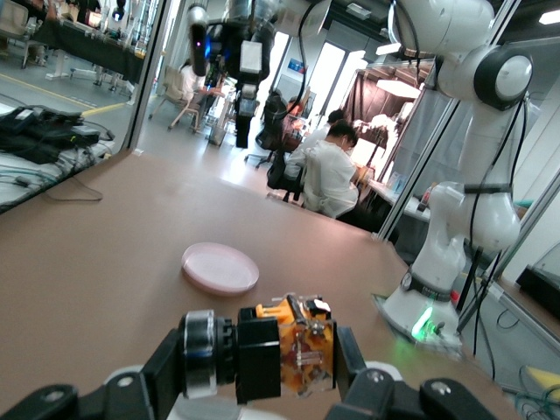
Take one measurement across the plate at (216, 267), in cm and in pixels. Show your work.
Actual span ≈ 17.7 cm
Edge pixels: (183, 257), (255, 281)
Apparent span = √((255 − 183)² + (281 − 257)²) = 76 px
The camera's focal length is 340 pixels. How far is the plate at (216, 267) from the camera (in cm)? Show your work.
Depth = focal length × actual span ÷ apparent span = 340 × 17.7 ÷ 76 = 79.2 cm
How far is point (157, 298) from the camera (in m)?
0.650
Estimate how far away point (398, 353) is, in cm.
78.9
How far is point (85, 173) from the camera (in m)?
1.022
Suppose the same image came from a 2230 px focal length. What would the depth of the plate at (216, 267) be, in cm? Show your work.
Depth = focal length × actual span ÷ apparent span = 2230 × 17.7 ÷ 76 = 519.4 cm
